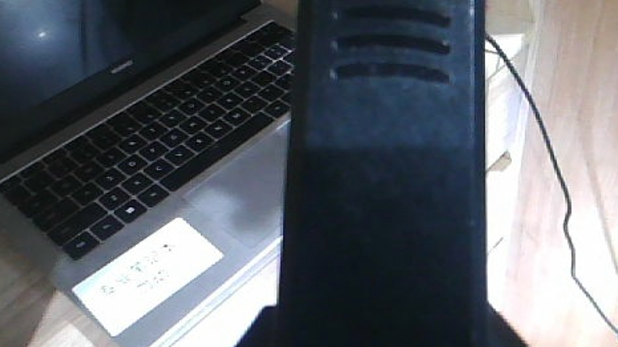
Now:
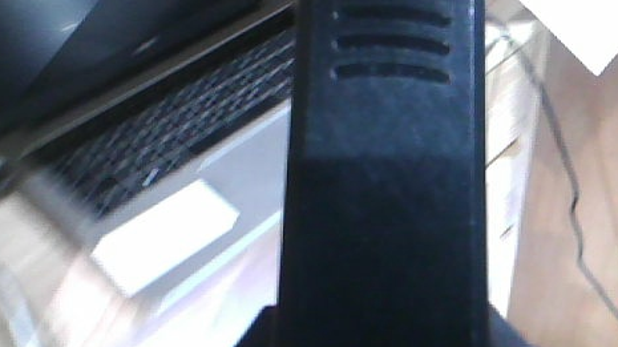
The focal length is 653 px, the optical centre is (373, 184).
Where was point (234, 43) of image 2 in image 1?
[216, 61]
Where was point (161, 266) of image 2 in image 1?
[146, 304]
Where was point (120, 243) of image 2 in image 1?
[100, 285]
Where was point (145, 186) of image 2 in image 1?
[126, 217]
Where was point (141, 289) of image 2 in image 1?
[126, 328]
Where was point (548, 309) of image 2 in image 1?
[538, 317]
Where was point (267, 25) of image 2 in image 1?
[250, 42]
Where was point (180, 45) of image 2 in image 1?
[158, 65]
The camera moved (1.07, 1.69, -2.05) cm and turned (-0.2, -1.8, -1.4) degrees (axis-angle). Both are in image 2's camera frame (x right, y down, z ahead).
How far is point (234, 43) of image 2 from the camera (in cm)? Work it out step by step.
Match in image 1: (216, 61)
Lens distortion: small
Corrected for the turn = (216, 61) rotated by (0.2, 1.8, 1.4) degrees = (240, 56)
Shift in y = 56 - 43 = 13 px
Pixels from centre = 56 - 184 = -128 px
Depth = (focal length × move down - pixels from centre × move ahead) / shift = (653 × 1.69 - (-128) × (-2.05)) / 13 = (1103.57 - 262.4) / 13 = 841.17 / 13 = 64.7 cm
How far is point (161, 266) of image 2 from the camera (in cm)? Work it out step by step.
Match in image 1: (146, 304)
Lens distortion: small
Corrected for the turn = (146, 304) rotated by (0.2, 1.8, 1.4) degrees = (166, 295)
Shift in y = 295 - 266 = 29 px
Pixels from centre = 295 - 184 = 111 px
Depth = (focal length × move down - pixels from centre × move ahead) / shift = (653 × 1.69 - 111 × (-2.05)) / 29 = (1103.57 - (-227.55)) / 29 = 1331.12 / 29 = 45.9 cm
